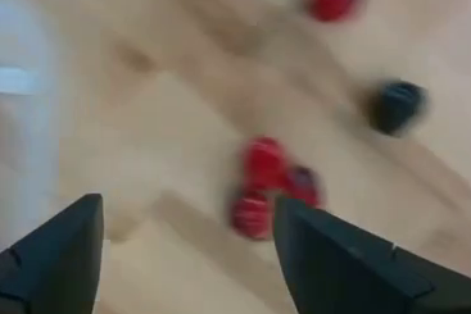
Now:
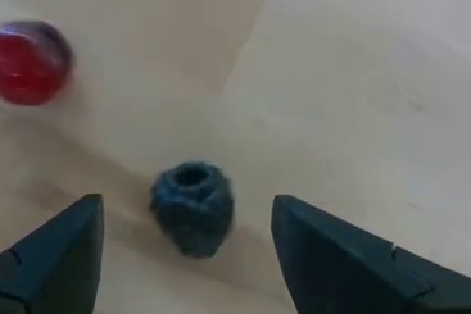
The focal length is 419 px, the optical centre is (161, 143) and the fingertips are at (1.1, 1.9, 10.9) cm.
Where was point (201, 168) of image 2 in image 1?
[410, 84]
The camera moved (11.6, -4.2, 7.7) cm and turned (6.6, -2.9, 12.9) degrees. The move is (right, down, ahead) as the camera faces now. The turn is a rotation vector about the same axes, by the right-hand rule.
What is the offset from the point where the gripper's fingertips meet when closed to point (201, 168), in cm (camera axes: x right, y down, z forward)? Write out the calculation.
Same point in image 1: (410, 84)
Lens distortion: small
Without the rotation = (410, 84) rotated by (-6.6, 2.9, -12.9) degrees = (420, 74)
Shift in x = 420 - 201 = 219 px
Pixels from centre = 420 - 161 = 259 px
Depth = (focal length · move right - pixels from centre · move ahead) / shift = (419 · 11.6 - 259 · 7.7) / 219 = (4860.4 - 1994.3) / 219 = 2866.1 / 219 = 13.1 cm
Right of the camera = (x - centre x) · depth / focal length = (201 - 161) · 13.1 / 419 = 1.3 cm
Down from the camera = (y - centre y) · depth / focal length = (168 - 143) · 13.1 / 419 = 0.8 cm
Offset = (right, down, depth) - fingertips = (1.3, 0.8, 13.1) - (1.1, 1.9, 10.9) = (0.2, -1.1, 2.2) cm
Is that point where the fingertips would close? no
